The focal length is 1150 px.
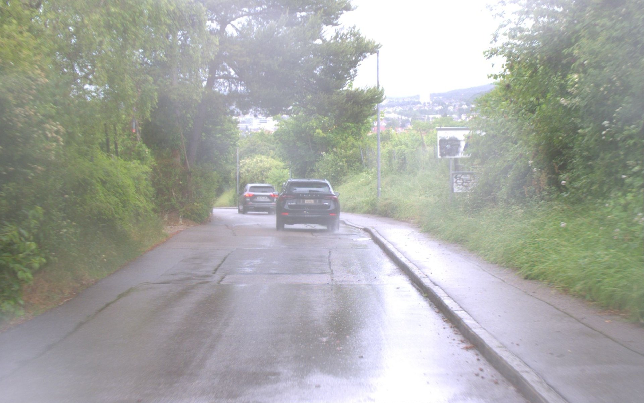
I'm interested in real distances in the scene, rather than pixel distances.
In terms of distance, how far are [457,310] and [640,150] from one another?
5.13 metres

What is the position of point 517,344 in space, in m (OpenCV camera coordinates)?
(1.65, 1.22, 9.60)

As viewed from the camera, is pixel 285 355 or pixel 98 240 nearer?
pixel 285 355

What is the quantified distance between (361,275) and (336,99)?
20983 millimetres

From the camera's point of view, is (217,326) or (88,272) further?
(88,272)

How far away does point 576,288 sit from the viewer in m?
13.2

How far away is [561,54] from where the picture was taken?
18.2m

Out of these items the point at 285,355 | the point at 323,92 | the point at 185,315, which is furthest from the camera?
the point at 323,92

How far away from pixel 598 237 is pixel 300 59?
938 inches

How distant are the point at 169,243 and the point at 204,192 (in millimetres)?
11768

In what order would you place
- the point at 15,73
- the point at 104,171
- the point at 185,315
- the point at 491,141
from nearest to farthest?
the point at 15,73 → the point at 185,315 → the point at 104,171 → the point at 491,141

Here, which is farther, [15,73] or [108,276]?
[108,276]

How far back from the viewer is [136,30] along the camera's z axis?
593 inches

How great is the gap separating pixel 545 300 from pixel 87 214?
8.42m

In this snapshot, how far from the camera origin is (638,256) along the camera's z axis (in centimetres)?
1197

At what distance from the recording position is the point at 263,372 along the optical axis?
911 centimetres

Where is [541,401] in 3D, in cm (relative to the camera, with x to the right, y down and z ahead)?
(144, 131, 747)

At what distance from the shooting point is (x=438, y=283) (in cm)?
1544

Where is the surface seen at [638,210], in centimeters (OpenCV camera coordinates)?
(375, 15, 1352)

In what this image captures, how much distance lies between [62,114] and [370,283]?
576 cm

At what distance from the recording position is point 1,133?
40.2 ft

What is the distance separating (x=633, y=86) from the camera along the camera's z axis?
1567 centimetres

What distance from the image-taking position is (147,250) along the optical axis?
20.3 m
